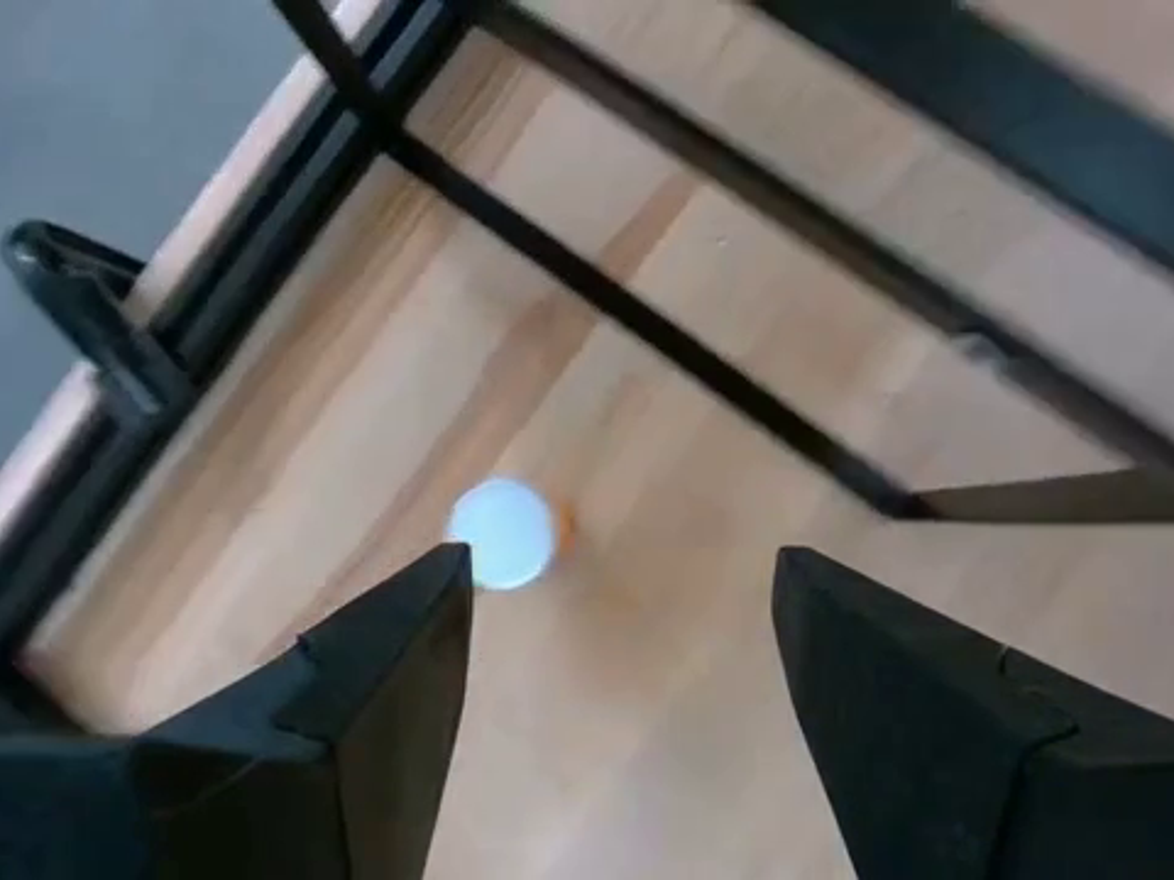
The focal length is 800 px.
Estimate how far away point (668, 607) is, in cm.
25.1
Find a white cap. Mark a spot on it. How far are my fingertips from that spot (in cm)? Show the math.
Where the fingertips would meet: pixel (638, 584), depth: about 11.0 cm
White cap: pixel (502, 521), depth: about 19.1 cm
Forward = object depth - fingertip depth = 19.1 - 11.0 = 8.1 cm
Right of the fingertips: about -2.5 cm
Down from the fingertips: about -0.1 cm
Total distance = sqrt(forward^2 + right^2 + down^2) = sqrt(8.1^2 + (-2.5)^2 + (-0.1)^2) = 8.5 cm
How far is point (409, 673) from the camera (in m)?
0.074
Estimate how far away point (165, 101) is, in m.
1.152
